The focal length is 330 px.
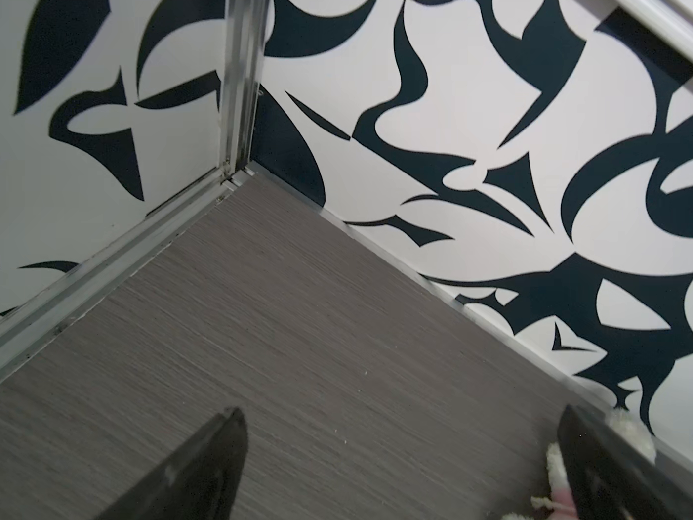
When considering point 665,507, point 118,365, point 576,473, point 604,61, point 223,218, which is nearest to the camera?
point 665,507

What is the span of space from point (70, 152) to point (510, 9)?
1.339ft

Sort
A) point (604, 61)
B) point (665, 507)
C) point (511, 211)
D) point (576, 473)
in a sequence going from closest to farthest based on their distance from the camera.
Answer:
point (665, 507) < point (576, 473) < point (604, 61) < point (511, 211)

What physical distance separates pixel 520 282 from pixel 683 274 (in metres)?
0.189

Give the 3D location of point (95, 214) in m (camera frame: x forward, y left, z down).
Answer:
(0.392, 0.259, -0.047)

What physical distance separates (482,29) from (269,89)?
27.3 cm

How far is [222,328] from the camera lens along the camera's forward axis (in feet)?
1.298

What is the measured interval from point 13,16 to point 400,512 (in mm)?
483

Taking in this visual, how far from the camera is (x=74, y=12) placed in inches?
10.05

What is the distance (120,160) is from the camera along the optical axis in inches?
14.74

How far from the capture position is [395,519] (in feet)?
1.146

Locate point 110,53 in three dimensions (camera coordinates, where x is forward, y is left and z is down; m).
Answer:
(0.293, 0.189, -0.159)

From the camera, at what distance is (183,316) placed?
0.390 m

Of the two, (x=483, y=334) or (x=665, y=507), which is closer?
(x=665, y=507)

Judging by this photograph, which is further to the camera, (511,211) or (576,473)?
(511,211)

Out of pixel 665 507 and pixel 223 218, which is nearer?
pixel 665 507

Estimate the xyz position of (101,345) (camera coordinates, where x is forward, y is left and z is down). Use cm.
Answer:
(35.7, 22.6, 7.3)

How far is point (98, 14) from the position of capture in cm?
26.8

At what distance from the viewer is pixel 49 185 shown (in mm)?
328

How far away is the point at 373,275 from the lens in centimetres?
50.1

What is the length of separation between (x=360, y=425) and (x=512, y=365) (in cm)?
26.6

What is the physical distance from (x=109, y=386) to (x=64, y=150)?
0.197 metres

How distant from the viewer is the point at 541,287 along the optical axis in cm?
44.8
